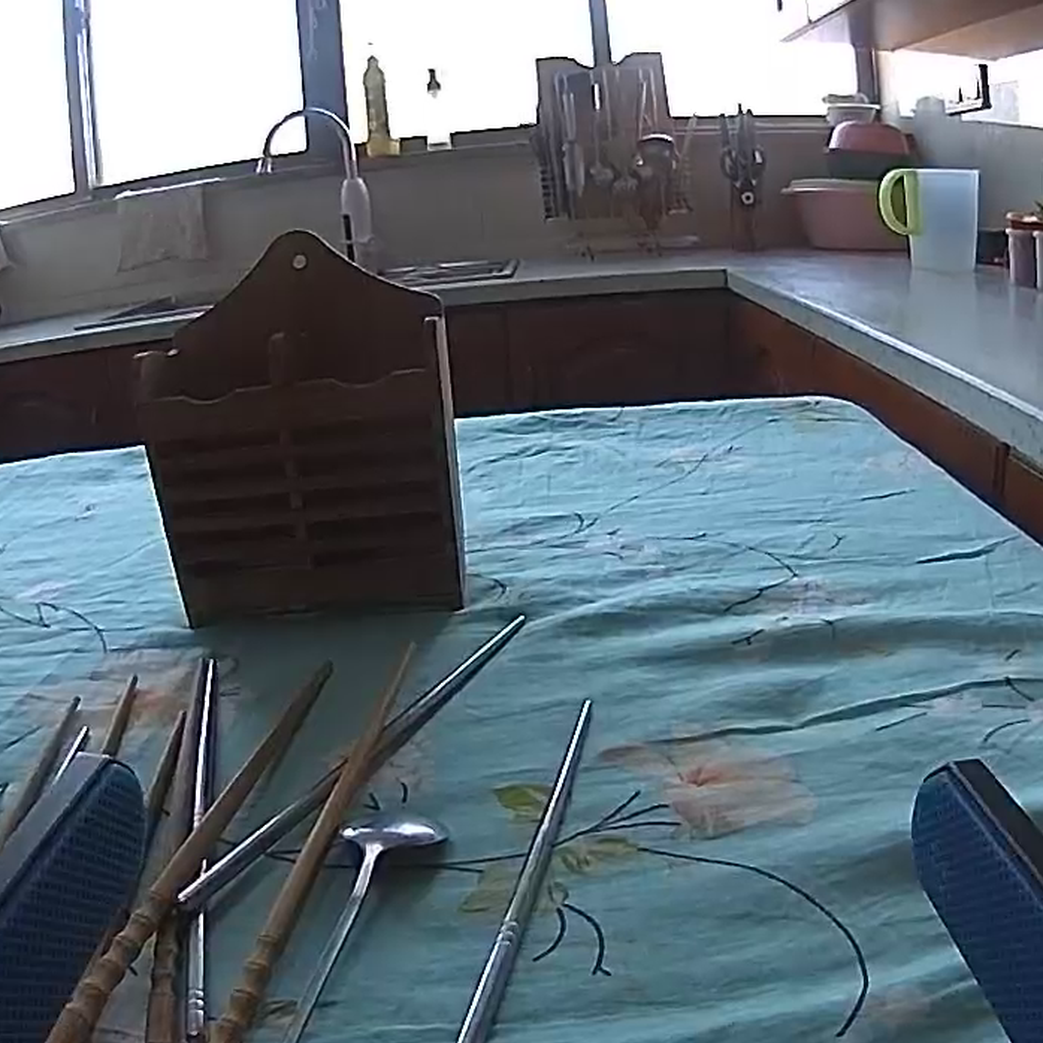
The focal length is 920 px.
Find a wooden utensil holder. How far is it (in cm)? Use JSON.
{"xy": [301, 410], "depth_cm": 40.9}
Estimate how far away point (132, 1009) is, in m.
0.205
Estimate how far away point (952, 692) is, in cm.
32.0
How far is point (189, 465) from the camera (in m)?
0.415
